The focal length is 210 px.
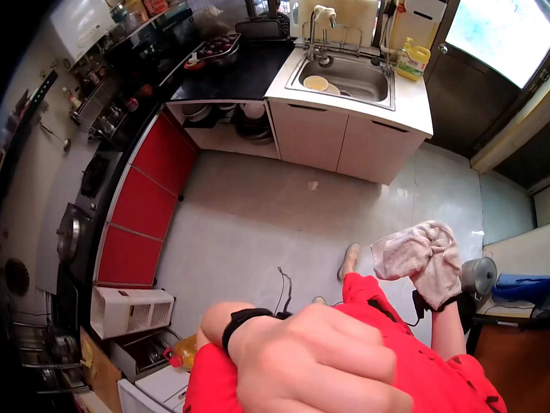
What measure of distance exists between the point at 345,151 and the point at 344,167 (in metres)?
0.178

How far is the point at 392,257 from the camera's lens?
0.451m

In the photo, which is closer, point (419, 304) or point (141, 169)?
point (419, 304)

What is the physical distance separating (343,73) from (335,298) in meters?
1.408

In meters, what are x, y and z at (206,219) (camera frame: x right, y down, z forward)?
(-0.552, 0.102, 1.647)

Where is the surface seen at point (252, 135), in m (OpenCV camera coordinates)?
(-0.163, -0.488, 1.403)

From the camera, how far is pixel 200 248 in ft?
5.341

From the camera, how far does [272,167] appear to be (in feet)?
5.138

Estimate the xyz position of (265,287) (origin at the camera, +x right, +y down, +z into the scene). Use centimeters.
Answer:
(-7.3, 55.8, 139.7)

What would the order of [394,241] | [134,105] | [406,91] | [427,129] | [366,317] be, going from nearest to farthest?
[366,317] → [394,241] → [427,129] → [406,91] → [134,105]

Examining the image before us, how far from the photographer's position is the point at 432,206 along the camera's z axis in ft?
4.416

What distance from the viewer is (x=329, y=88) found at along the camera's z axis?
99.1cm

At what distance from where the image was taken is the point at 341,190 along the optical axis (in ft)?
4.756

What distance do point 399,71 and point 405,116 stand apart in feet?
1.200

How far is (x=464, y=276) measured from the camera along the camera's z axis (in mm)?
953

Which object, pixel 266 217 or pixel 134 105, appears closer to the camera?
pixel 134 105

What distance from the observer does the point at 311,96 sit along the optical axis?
0.858 metres

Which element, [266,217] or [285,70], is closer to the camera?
[285,70]

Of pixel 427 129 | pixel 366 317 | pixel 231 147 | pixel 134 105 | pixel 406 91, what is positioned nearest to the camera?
pixel 366 317

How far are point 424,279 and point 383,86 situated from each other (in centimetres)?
106.7

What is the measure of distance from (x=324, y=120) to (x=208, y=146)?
3.061ft

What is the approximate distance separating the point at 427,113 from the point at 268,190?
46.46 inches

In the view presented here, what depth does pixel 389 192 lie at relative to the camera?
139.8 centimetres
